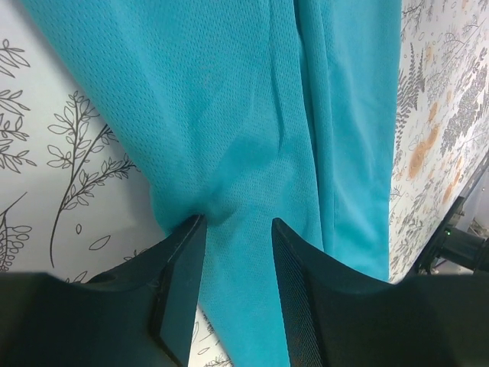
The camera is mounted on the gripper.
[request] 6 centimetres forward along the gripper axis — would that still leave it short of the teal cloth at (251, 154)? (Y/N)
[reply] N
